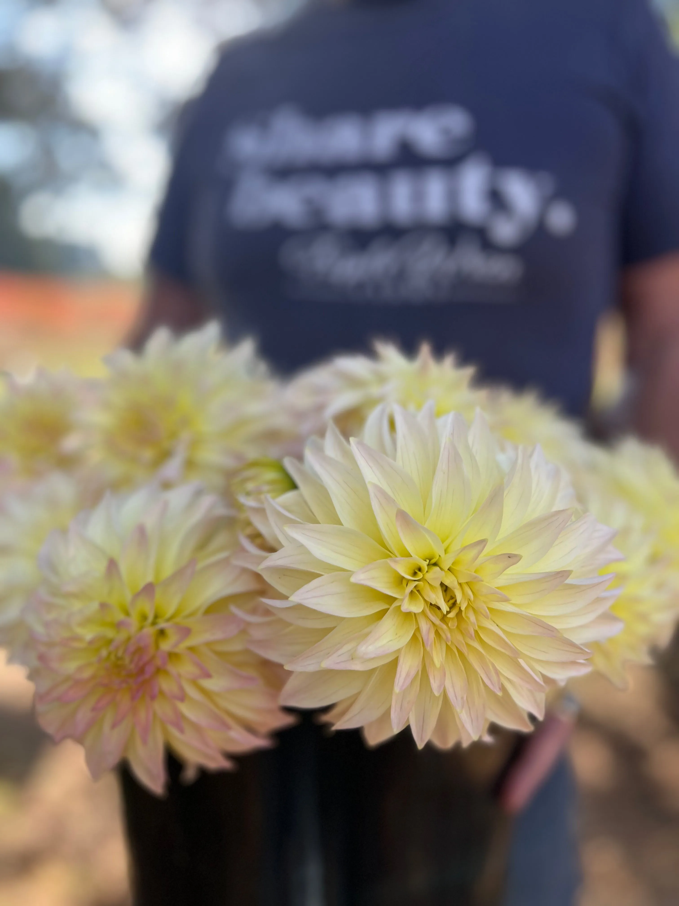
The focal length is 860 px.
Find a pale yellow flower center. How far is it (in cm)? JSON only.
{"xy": [442, 598], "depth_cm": 39.3}
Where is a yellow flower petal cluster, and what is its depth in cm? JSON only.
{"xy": [430, 581], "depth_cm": 39.2}
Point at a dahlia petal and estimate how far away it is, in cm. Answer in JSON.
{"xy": [448, 494], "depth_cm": 39.0}
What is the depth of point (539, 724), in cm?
58.0
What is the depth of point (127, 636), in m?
0.43
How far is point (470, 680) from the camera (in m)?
0.39
